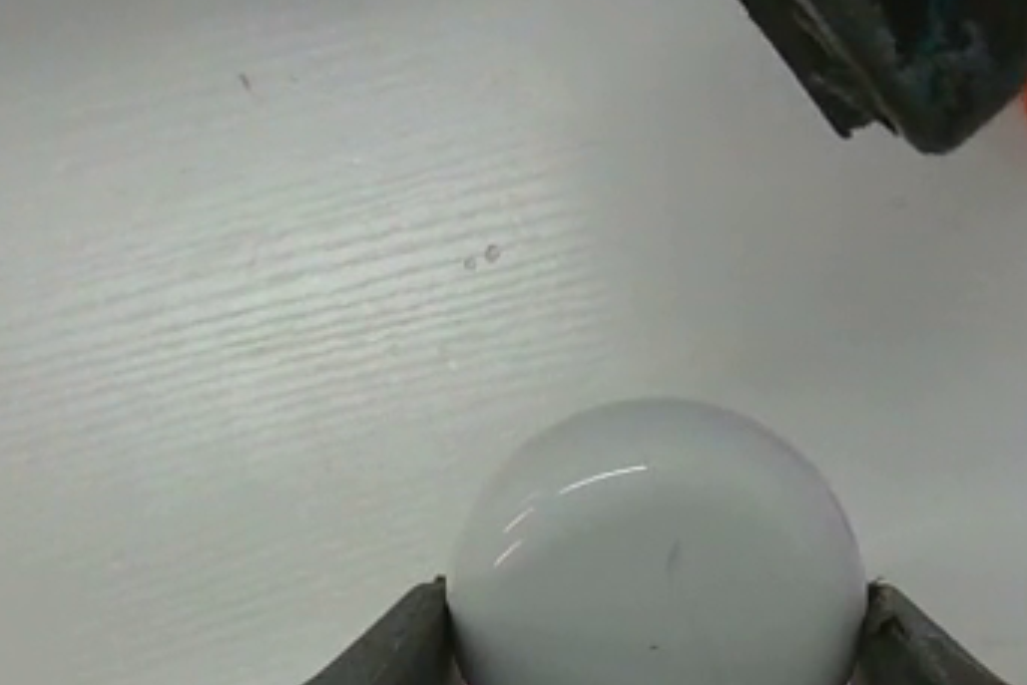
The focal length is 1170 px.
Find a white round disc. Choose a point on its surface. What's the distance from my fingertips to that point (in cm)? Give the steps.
Where the fingertips would meet: pixel (662, 608), depth: about 14.9 cm
White round disc: pixel (660, 563), depth: about 12.7 cm
Forward = object depth - fingertip depth = 12.7 - 14.9 = -2.2 cm
Right of the fingertips: about 0.0 cm
Down from the fingertips: about -0.7 cm
Straight-line distance = sqrt(forward^2 + right^2 + down^2) = sqrt((-2.2)^2 + 0.0^2 + (-0.7)^2) = 2.3 cm
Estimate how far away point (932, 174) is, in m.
0.26
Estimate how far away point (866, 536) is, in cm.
25.7
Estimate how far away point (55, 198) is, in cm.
25.7
